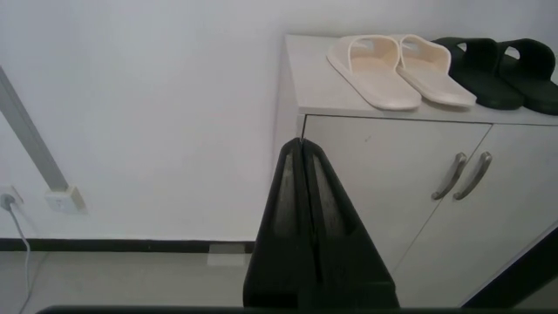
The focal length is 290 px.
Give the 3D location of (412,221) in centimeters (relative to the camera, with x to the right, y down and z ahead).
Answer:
(25.4, 11.7, 53.0)

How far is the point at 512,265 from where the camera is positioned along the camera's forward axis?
2.181 ft

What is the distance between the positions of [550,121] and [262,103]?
51.6cm

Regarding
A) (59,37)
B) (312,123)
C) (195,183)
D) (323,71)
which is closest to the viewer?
(312,123)

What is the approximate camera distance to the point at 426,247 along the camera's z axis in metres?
0.595

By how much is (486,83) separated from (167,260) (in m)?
1.028

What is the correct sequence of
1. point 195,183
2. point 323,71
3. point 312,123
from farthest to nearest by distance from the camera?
point 195,183 → point 323,71 → point 312,123

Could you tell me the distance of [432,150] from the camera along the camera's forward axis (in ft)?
1.362

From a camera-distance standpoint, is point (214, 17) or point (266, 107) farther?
point (266, 107)

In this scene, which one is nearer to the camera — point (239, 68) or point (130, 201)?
point (239, 68)

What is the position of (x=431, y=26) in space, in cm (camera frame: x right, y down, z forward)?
(33.4, -29.0, 61.3)

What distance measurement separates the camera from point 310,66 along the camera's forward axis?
0.448m

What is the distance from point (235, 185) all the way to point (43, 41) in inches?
21.40

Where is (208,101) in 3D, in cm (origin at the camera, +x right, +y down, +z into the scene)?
(-16.4, -13.8, 67.1)

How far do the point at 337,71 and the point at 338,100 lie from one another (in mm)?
98

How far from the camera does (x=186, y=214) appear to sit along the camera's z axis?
0.911m

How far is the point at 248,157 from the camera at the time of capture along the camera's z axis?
0.777 m

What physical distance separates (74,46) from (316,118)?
1.795ft

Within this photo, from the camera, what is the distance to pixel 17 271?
3.044 ft

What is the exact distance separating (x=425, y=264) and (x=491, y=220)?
17.6 cm

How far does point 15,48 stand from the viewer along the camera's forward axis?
574 millimetres

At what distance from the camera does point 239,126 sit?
0.716 meters

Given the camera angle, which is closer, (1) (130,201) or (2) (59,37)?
(2) (59,37)
